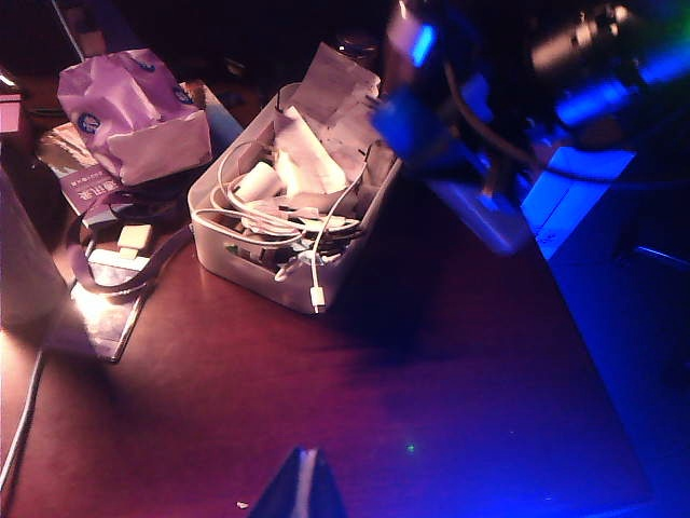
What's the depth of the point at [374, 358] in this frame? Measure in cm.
46.3
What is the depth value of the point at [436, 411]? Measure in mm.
443
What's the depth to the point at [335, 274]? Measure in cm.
44.2
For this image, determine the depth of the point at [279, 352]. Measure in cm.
45.1
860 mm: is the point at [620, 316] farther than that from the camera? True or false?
true
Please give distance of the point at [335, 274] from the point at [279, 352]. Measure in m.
0.089
